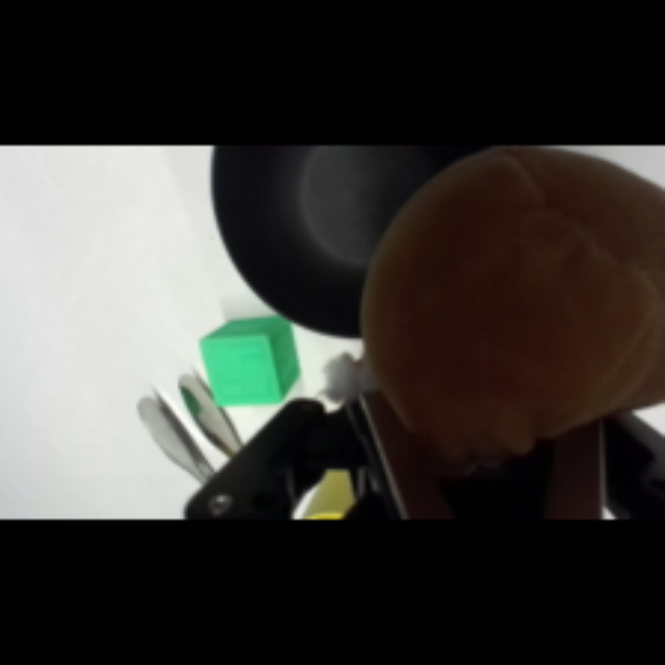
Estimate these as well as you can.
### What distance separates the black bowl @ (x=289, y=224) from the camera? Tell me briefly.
Roughly 26.6 centimetres from the viewpoint.

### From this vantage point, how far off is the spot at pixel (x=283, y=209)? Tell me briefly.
Maybe 26.3 centimetres.

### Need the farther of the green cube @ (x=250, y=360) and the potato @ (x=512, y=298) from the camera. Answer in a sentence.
It's the green cube.

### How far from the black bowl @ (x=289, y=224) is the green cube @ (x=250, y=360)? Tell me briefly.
About 10.5 centimetres apart.

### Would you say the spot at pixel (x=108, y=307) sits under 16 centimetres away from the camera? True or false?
False.

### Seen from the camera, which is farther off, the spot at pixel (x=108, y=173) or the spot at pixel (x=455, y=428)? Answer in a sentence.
The spot at pixel (x=108, y=173), it's more distant.

